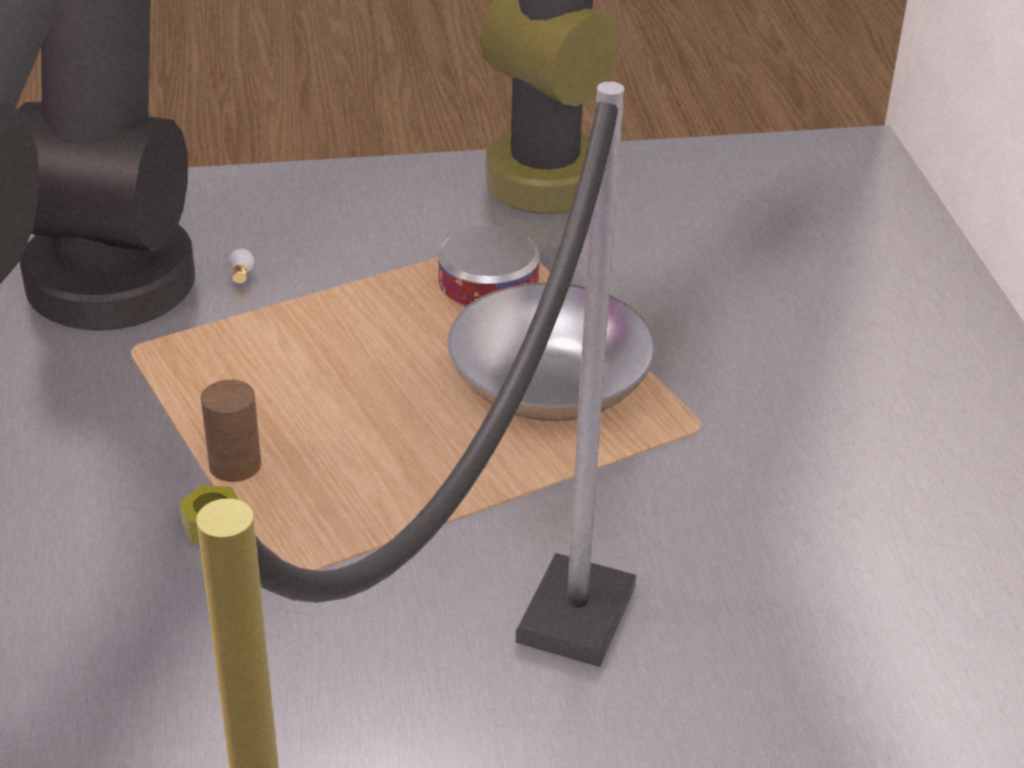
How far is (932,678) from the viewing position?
3.486 ft

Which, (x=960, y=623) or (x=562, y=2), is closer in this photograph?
(x=960, y=623)

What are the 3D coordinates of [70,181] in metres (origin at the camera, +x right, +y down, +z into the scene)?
(-0.342, -0.157, 1.275)

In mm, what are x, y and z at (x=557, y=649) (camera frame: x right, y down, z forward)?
(29, 172, 1066)

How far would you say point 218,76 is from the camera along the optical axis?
363.7 centimetres

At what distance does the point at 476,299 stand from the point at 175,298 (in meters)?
0.249

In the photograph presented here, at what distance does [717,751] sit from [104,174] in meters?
0.642

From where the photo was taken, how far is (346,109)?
3.531 meters

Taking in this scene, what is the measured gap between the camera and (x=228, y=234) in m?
1.457

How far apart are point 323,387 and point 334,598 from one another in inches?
26.43

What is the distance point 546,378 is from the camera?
50.91 inches

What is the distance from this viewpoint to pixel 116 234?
129.5cm

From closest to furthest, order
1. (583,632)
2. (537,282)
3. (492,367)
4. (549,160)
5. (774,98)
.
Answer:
(583,632), (492,367), (537,282), (549,160), (774,98)

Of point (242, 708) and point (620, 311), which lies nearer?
point (242, 708)

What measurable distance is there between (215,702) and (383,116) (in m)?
2.596

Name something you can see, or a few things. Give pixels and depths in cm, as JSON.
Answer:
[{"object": "can", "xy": [485, 262], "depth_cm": 136.4}, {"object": "cylinder", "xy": [231, 430], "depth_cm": 116.4}]

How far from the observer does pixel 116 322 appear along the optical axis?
1.334 metres

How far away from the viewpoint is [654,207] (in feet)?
4.947
